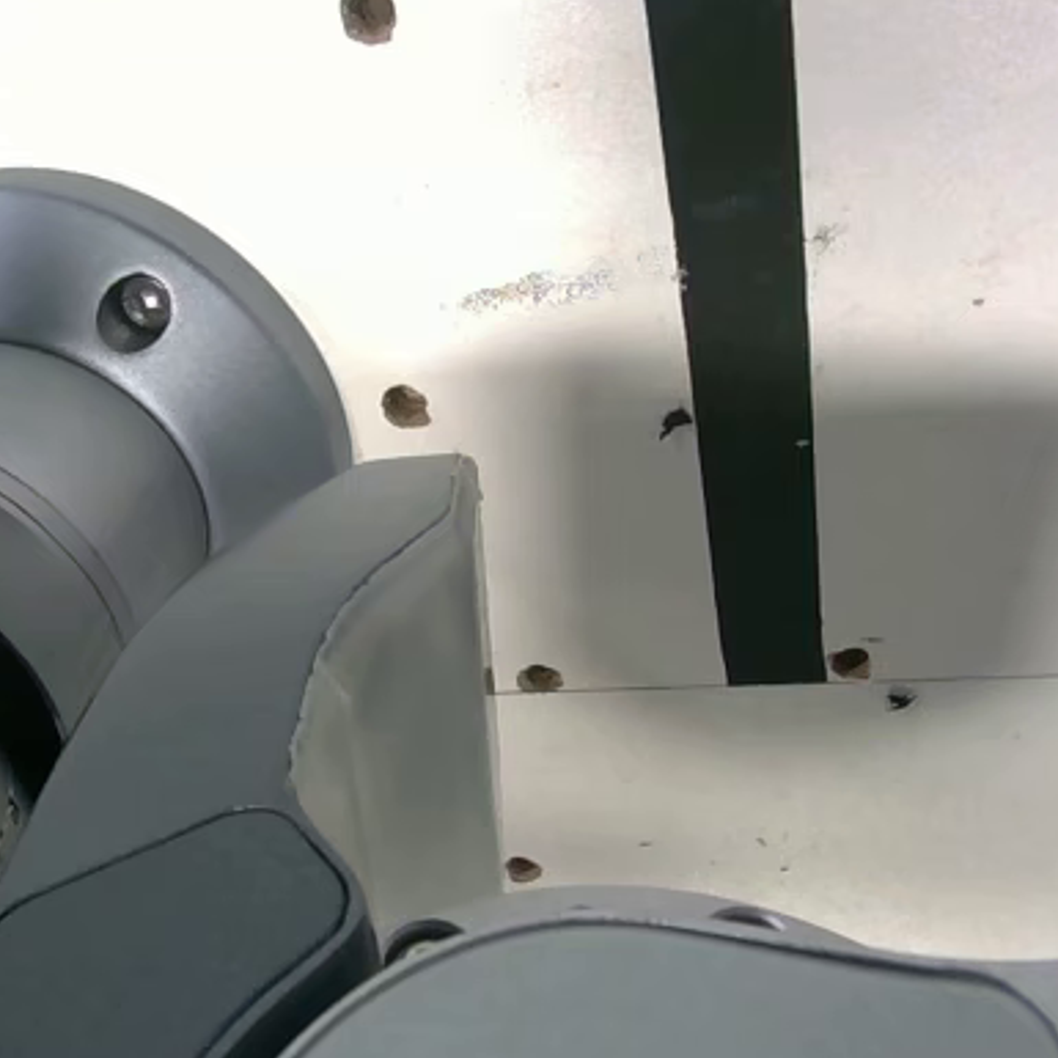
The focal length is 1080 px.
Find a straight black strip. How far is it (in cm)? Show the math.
Location: (740, 314)
Endpoints: (682, 296), (805, 289)
Size in pixels = sqrt((805 - 682)^2 + (296 - 289)^2) = 123 px
Real size: about 2.0 cm
Distance from the camera = focal length * real size / size in pixels = 1080 * 2.0 / 123 = 17.6 cm
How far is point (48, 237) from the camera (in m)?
0.18
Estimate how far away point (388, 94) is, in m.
0.17
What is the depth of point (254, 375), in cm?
18.8
